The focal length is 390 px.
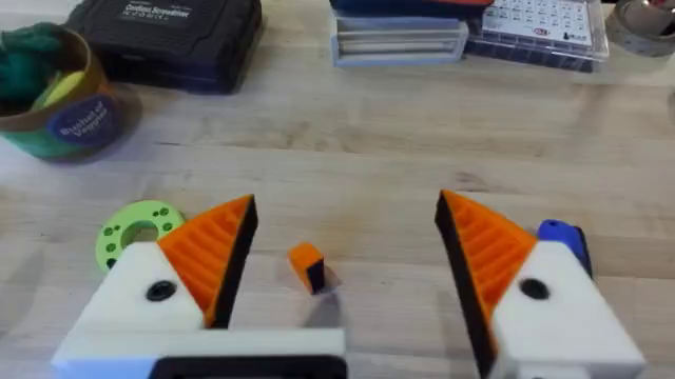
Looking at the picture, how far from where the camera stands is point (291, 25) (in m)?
0.590

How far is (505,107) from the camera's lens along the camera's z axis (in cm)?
51.3

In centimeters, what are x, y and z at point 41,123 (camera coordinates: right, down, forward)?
(-30.5, -6.1, 39.1)

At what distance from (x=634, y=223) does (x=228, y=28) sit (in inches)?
21.20

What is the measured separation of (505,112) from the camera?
509mm

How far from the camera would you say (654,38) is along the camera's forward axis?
54.6cm

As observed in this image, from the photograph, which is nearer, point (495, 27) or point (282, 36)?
point (495, 27)

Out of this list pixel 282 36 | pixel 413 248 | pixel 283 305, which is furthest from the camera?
pixel 282 36

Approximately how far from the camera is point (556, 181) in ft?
1.503

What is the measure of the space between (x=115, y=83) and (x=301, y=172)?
0.980 feet

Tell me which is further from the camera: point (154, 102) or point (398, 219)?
point (154, 102)

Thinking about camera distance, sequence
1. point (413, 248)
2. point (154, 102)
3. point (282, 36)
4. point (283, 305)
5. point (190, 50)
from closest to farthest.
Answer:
point (283, 305), point (413, 248), point (190, 50), point (154, 102), point (282, 36)

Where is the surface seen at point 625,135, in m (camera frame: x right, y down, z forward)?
(0.363, -0.062, 0.492)

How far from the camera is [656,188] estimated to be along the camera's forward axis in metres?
0.454

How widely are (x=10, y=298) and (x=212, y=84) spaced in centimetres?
31.5

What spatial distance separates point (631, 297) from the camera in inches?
15.45

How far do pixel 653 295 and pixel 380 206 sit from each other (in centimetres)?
29.2

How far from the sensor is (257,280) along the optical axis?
39.7cm

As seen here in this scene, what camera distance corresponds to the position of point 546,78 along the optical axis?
21.24 inches

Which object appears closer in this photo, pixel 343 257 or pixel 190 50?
pixel 343 257

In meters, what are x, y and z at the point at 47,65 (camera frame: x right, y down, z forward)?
(-0.335, -0.135, 0.438)

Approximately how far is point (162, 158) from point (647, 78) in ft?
2.167

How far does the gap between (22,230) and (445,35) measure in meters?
0.561
